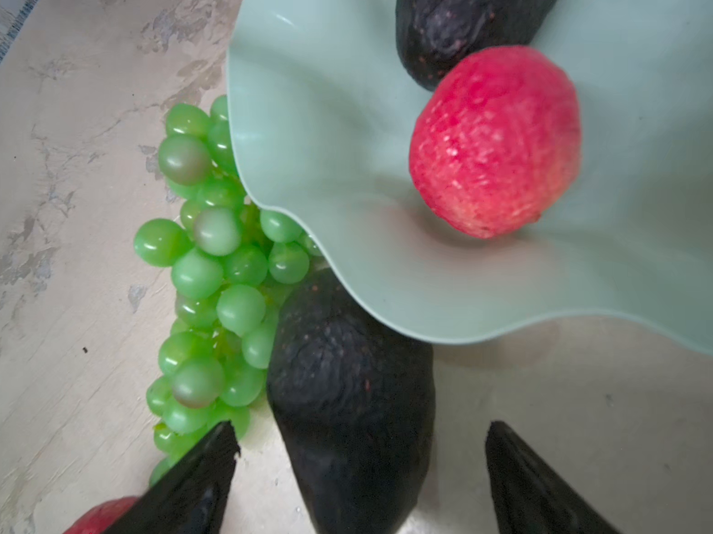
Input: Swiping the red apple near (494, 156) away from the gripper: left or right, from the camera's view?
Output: Right.
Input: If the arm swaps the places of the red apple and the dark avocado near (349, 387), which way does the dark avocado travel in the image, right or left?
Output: Right.
